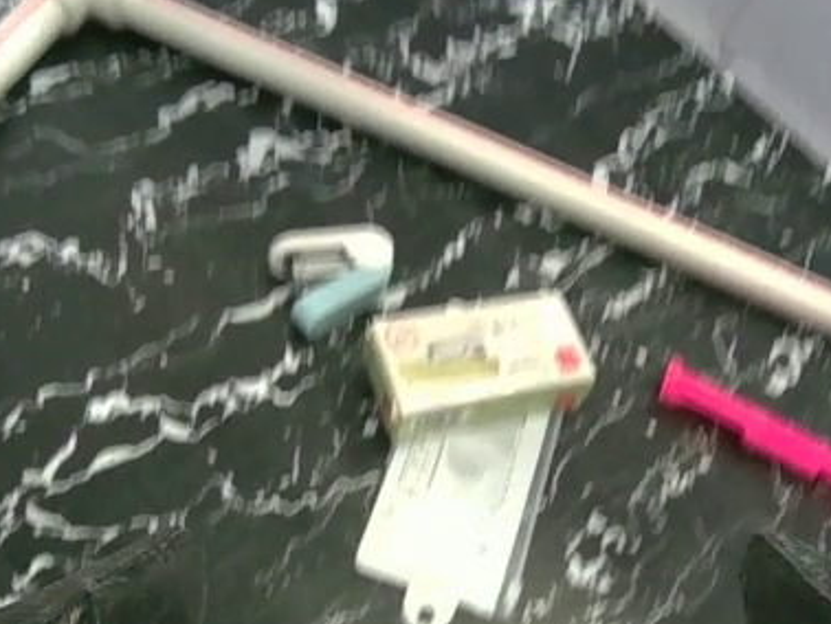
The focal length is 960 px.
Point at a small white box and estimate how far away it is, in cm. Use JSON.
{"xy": [489, 357], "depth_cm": 49.5}
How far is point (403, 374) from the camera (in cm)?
47.5
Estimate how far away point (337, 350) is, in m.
0.52
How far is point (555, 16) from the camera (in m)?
0.71
